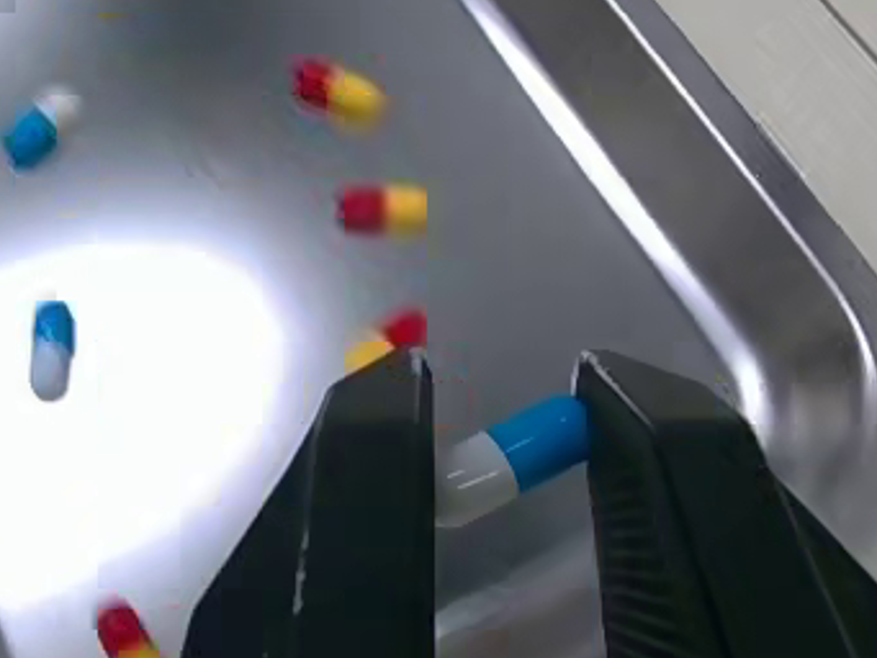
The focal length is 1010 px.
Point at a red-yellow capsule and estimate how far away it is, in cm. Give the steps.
Location: (327, 83)
Edge pixels: (297, 72), (382, 114)
Size in the image = √((382 - 297)² + (114 - 72)²) = 95 px
Actual size ≈ 2.2 cm
Depth = focal length · actual size / size in the image = 1010 · 2.2 / 95 = 23.4 cm
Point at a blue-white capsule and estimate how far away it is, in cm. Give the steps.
Location: (52, 325)
Edge pixels: (52, 302), (52, 399)
Size in the image = 399 - 302 = 97 px
Actual size ≈ 2.0 cm
Depth = focal length · actual size / size in the image = 1010 · 2.0 / 97 = 20.8 cm
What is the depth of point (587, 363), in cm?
10.1
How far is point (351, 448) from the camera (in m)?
0.08
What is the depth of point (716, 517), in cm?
7.0
